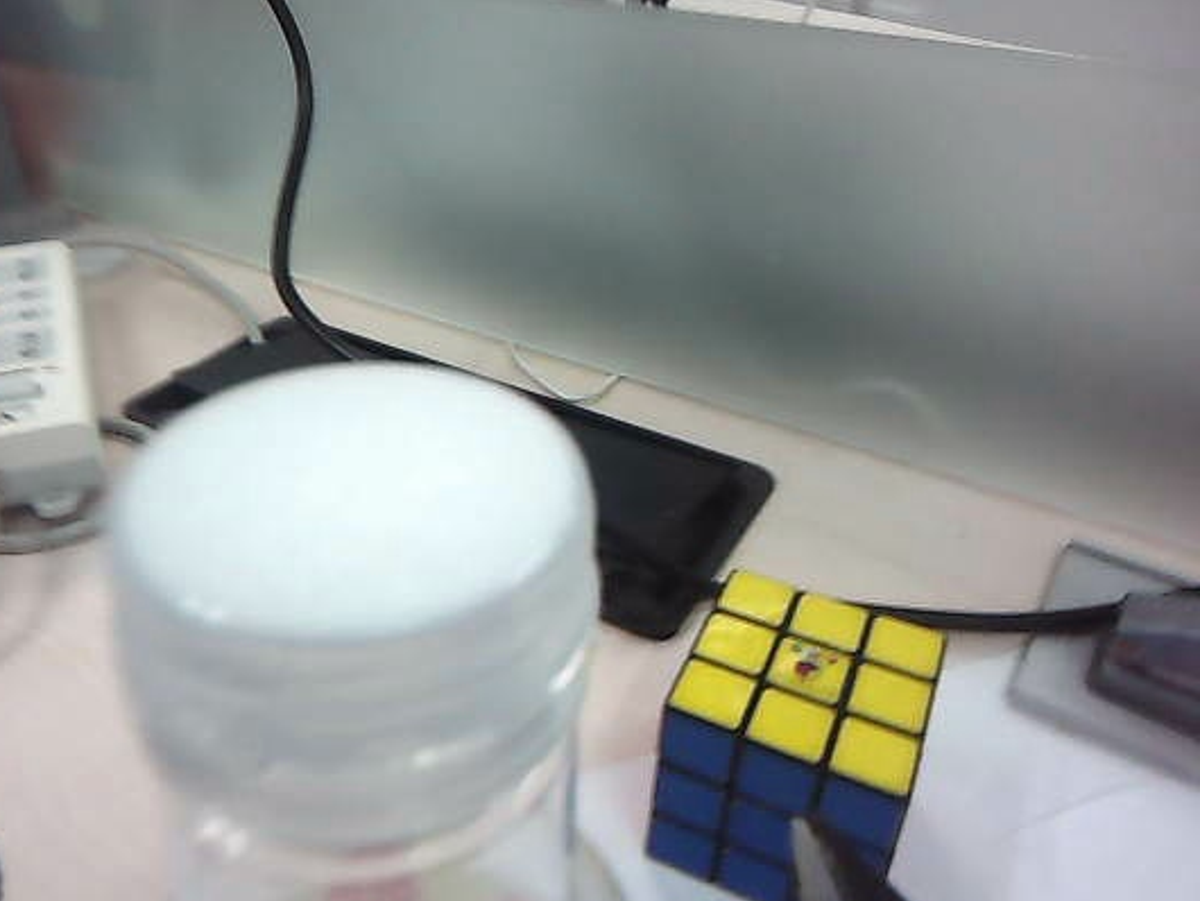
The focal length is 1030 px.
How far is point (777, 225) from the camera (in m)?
0.413
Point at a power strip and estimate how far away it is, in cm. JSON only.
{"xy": [10, 413], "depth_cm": 37.5}
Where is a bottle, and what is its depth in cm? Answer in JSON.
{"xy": [352, 544], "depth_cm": 7.5}
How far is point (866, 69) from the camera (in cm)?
36.6
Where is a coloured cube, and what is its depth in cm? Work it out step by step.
Location: (800, 700)
Edge pixels: (742, 896), (835, 600)
Apparent size = sqrt((835 - 742)**2 + (896 - 600)**2) = 310 px
Real size ~ 7.9 cm
Depth = focal length * real size / apparent size = 1030 * 7.9 / 310 = 26.2 cm
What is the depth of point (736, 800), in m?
0.248
